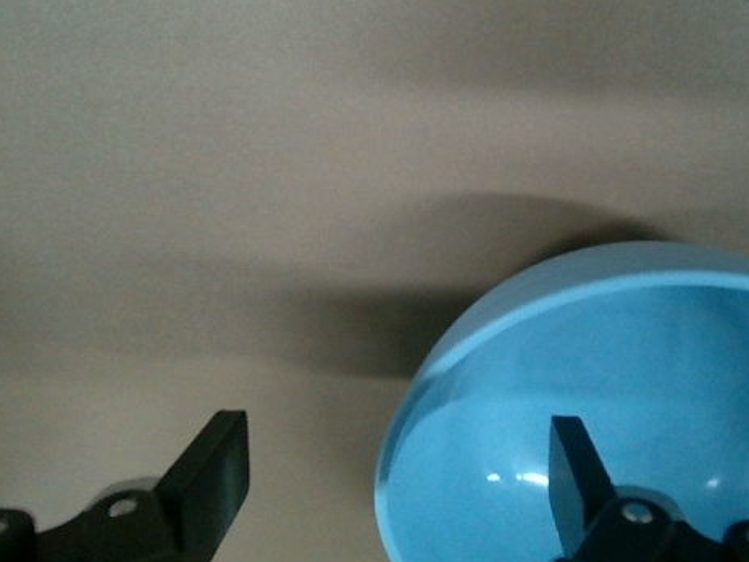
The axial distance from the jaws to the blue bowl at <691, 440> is 31 millimetres.
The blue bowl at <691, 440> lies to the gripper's right.
